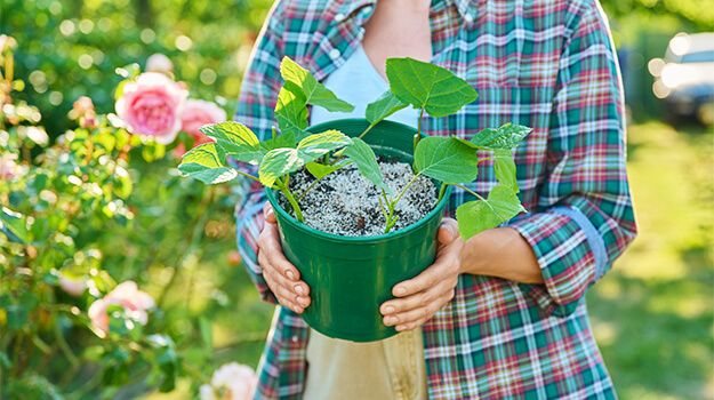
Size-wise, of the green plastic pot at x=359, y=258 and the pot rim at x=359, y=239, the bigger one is the green plastic pot.
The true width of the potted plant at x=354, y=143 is 35 cm.
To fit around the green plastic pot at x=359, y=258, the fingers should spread 16 cm.
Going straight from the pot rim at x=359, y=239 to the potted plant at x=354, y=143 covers 10 cm.
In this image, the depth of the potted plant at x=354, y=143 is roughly 101 cm.
